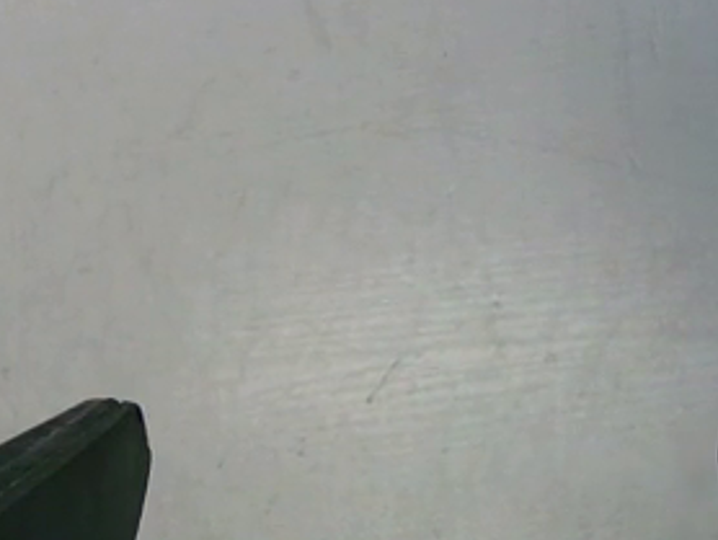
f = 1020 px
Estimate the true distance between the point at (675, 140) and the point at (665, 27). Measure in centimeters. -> 4.6
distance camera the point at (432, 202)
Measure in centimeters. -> 41.4
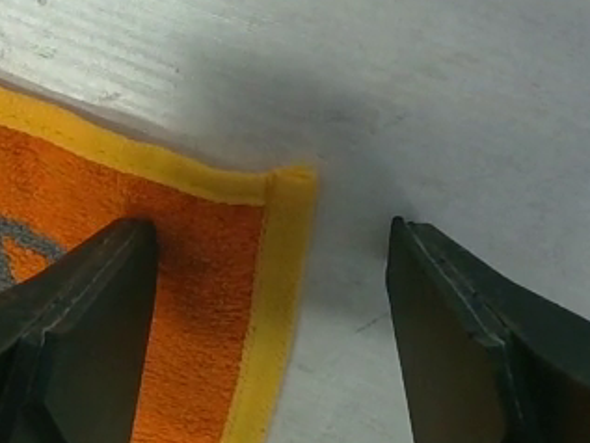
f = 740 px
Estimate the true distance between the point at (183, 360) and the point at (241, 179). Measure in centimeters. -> 4.7
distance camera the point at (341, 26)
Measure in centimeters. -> 13.3
